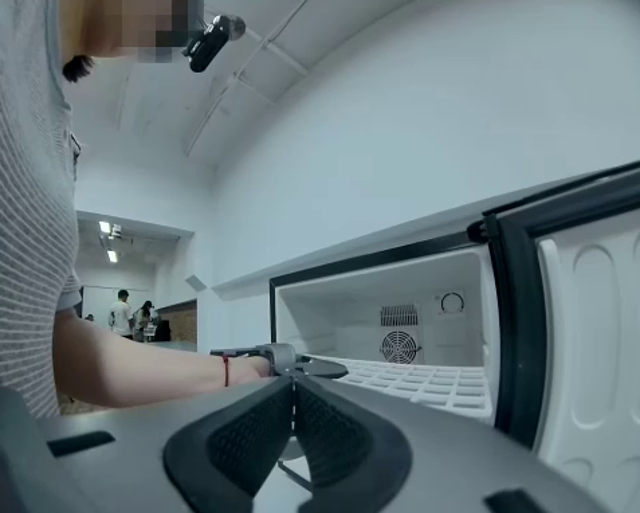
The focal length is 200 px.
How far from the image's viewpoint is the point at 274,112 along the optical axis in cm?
172.4

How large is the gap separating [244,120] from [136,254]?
4494mm

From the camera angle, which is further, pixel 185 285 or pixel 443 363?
pixel 185 285

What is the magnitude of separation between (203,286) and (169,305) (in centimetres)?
184.7

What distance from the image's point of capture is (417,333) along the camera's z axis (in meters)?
0.414

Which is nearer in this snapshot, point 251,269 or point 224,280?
point 251,269

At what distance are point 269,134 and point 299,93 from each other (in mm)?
451

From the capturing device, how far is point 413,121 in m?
0.876

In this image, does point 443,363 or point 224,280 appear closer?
point 443,363

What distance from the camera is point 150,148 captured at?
5.990ft

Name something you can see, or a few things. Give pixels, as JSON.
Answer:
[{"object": "shelf", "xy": [421, 383]}, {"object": "door", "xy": [623, 332]}]

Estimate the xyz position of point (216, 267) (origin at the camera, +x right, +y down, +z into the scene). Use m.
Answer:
(-1.080, 0.104, 1.957)

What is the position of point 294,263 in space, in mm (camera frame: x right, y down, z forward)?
(-163, 46, 1301)

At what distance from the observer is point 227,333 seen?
1809 millimetres

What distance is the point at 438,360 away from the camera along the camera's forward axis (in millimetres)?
376

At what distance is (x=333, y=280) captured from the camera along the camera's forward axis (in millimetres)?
340

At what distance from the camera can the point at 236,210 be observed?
6.003ft

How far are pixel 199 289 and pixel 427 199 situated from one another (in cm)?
232.8
